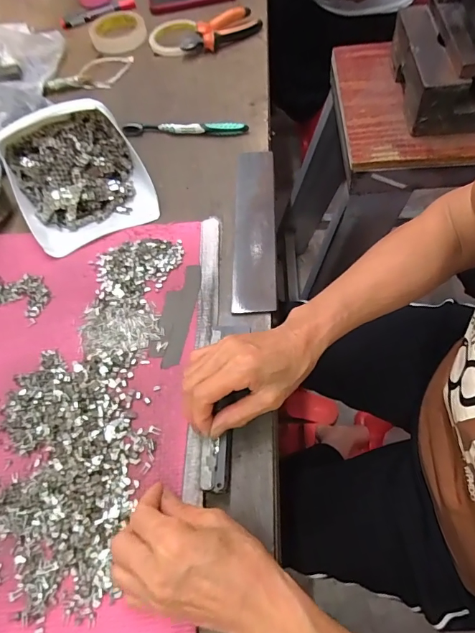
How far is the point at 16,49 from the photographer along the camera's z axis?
715mm

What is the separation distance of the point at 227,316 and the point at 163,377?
0.094 m

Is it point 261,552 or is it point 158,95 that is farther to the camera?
point 158,95

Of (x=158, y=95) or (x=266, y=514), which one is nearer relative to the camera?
(x=266, y=514)

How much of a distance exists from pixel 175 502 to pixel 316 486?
0.964 feet

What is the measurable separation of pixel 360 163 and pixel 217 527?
1.658ft

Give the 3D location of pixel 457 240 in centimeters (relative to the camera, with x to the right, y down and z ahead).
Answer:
(22.1, -7.6, 38.2)

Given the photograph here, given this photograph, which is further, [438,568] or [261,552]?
[438,568]

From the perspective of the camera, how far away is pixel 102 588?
0.334m

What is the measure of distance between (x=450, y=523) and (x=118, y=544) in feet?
1.056

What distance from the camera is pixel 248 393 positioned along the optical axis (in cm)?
34.2

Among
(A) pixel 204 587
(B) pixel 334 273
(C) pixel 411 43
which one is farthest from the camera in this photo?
(B) pixel 334 273

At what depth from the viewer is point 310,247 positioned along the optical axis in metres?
1.294

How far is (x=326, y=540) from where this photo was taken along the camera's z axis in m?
0.530

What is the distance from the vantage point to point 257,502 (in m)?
0.358

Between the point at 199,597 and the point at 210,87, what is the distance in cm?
64.6

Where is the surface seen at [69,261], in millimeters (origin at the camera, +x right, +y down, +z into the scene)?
(-194, -67, 497)

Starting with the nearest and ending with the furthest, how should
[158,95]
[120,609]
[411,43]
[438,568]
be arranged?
[120,609]
[438,568]
[411,43]
[158,95]

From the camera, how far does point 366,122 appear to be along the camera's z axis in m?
0.605

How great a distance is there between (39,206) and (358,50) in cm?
60.1

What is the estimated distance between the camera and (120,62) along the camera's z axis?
2.326 ft

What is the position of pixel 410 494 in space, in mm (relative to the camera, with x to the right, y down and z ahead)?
(225, 226, 506)

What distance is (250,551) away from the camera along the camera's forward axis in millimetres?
286
